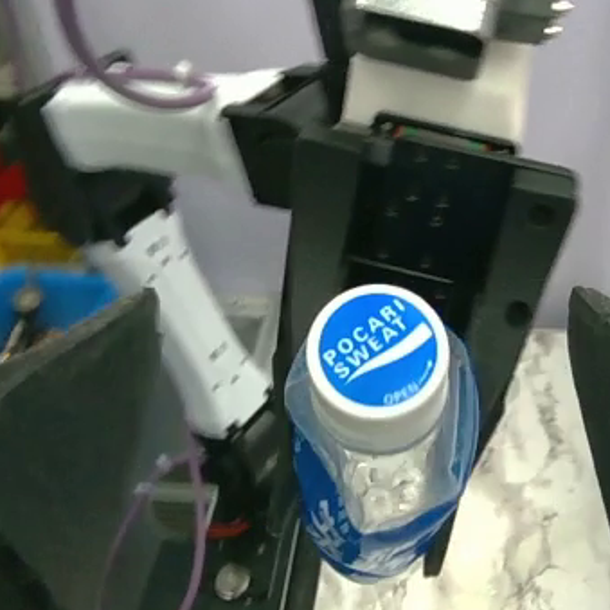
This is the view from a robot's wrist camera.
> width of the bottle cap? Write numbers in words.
three centimetres
